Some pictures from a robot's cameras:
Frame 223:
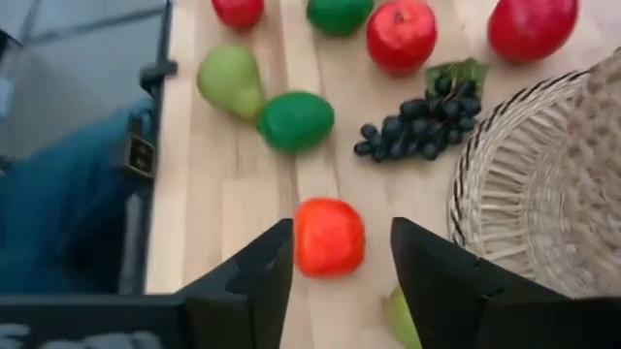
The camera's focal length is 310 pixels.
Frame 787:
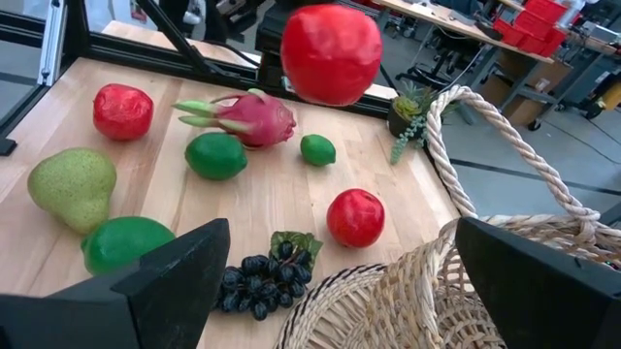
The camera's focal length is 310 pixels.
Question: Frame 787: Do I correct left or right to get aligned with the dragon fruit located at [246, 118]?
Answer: From what I can see, left.

